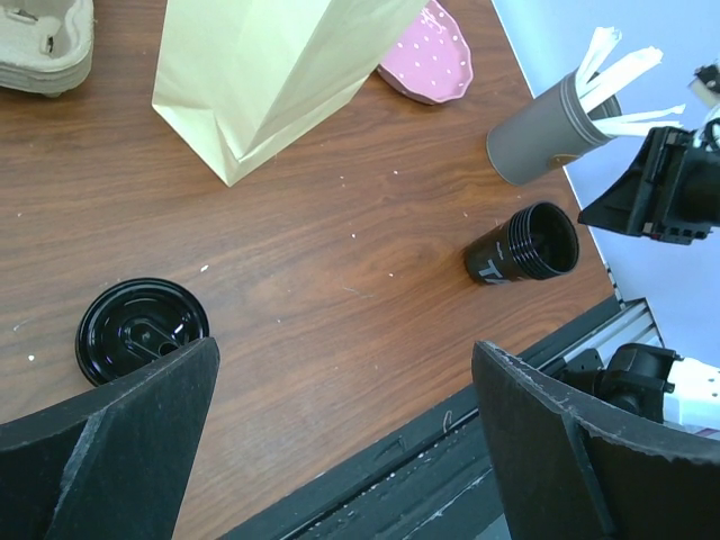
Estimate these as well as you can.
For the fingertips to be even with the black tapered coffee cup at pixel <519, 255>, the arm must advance 27 centimetres.
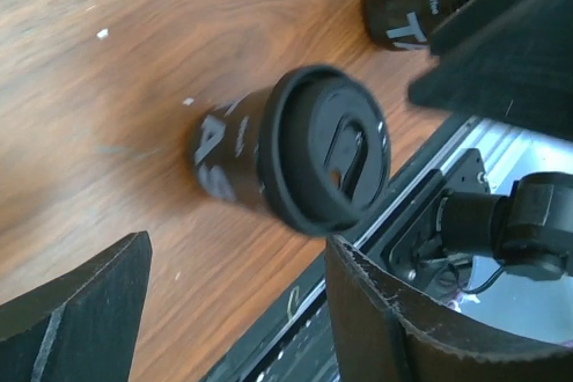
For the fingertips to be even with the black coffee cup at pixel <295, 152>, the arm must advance 6 centimetres.
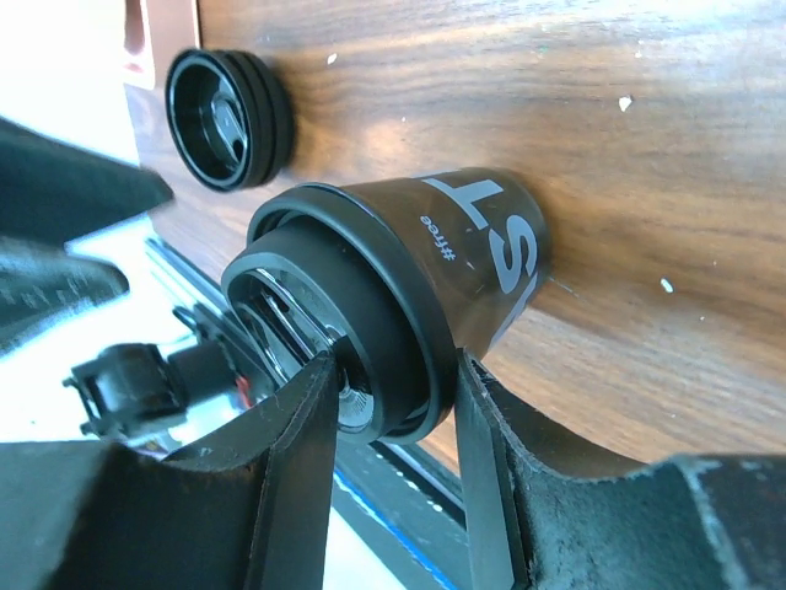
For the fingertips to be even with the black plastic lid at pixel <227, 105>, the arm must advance 22 centimetres.
